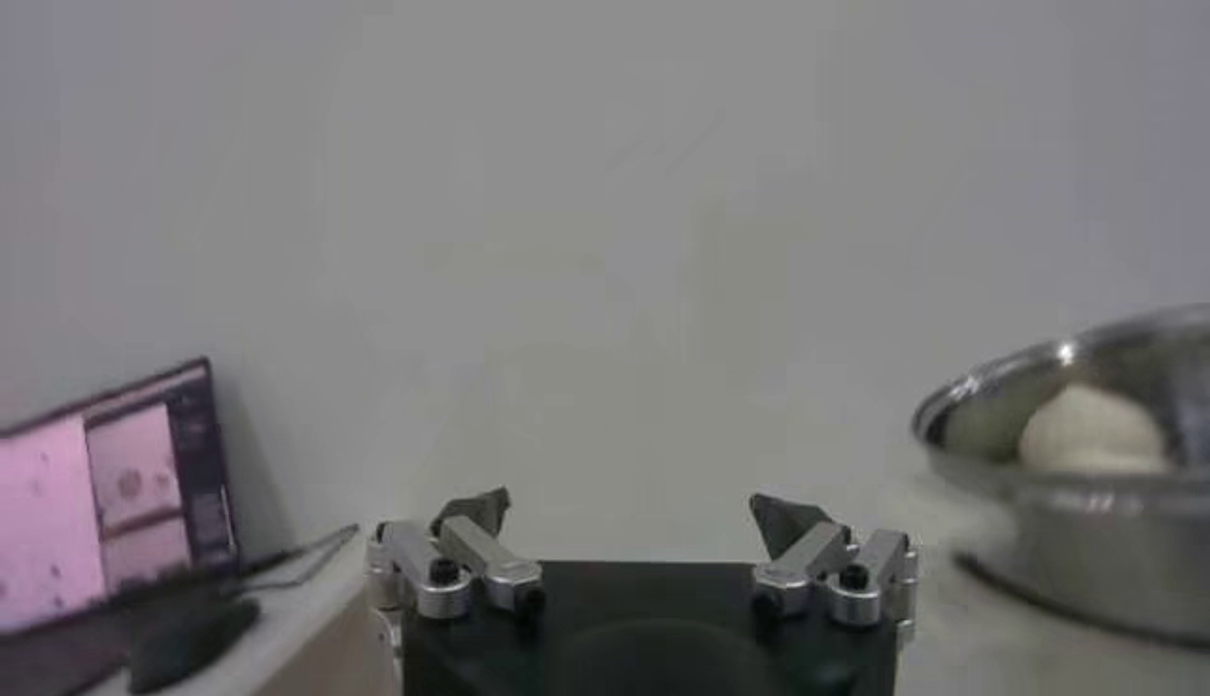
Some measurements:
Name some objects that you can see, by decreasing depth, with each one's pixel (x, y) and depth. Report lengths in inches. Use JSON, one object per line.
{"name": "laptop", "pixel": [116, 500], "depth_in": 27.9}
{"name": "black computer mouse", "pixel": [191, 642], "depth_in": 17.8}
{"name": "metal bowl", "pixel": [1122, 553], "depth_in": 10.0}

